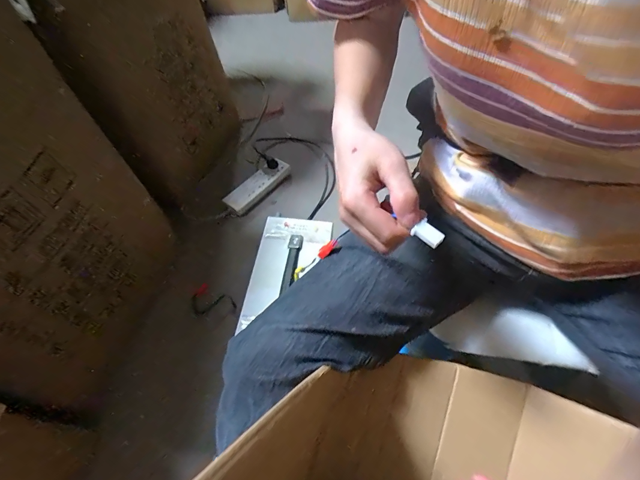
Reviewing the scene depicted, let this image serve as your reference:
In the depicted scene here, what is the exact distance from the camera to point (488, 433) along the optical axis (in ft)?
1.416

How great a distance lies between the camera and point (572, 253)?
316 millimetres

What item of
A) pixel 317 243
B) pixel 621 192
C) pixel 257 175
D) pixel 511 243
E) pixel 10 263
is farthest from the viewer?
pixel 257 175

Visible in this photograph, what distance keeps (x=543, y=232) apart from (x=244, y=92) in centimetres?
121.0

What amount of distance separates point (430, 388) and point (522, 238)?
23.0 cm

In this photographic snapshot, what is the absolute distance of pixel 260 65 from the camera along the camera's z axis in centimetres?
152.9

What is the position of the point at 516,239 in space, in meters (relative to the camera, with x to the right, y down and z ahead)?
(0.200, -0.001, 0.341)

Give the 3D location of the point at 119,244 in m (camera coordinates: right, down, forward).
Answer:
(-0.413, 0.009, 0.691)

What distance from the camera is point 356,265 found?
38.6cm

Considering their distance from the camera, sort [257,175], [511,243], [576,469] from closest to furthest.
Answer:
[511,243] → [576,469] → [257,175]

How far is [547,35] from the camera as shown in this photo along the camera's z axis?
0.188 m

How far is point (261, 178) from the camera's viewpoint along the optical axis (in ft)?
3.354

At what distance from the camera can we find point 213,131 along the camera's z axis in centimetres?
106.5

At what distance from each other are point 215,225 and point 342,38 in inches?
26.08

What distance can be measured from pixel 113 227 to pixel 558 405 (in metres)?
0.777

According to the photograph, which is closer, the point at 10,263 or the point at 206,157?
the point at 10,263

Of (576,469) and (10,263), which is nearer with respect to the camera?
(576,469)

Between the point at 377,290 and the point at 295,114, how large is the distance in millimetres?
1234

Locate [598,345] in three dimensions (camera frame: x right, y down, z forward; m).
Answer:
(0.302, 0.114, 0.363)

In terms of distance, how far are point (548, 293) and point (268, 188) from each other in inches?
31.14

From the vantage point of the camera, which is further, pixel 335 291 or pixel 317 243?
pixel 317 243

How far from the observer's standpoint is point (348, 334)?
361 mm

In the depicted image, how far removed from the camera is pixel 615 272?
0.331m
